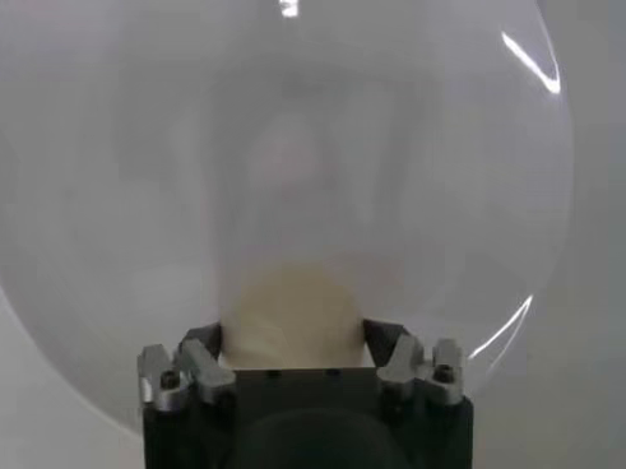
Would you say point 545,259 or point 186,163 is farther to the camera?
point 545,259

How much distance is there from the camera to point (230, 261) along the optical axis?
0.764 feet

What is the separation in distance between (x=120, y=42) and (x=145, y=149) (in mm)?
53

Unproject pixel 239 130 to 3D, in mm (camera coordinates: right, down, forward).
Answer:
(-41, -57, 229)

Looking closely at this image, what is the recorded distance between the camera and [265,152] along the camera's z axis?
234mm

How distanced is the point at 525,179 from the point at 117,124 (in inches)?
9.40

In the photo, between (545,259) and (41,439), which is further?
(545,259)

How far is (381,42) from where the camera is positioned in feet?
0.794

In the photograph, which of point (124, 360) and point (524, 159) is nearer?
point (124, 360)

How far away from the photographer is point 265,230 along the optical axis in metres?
0.237

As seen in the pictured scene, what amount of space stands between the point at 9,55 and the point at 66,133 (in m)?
0.039

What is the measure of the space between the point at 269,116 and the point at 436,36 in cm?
10.7

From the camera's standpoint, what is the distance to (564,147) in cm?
26.2

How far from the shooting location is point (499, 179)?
0.873 feet

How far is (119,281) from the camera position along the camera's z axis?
214 millimetres

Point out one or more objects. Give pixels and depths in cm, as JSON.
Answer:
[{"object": "round flat white plate", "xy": [65, 228], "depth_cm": 20.0}]

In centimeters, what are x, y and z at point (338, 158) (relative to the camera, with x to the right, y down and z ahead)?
(1.4, -4.4, 24.5)

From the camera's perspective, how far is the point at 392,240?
0.845 ft
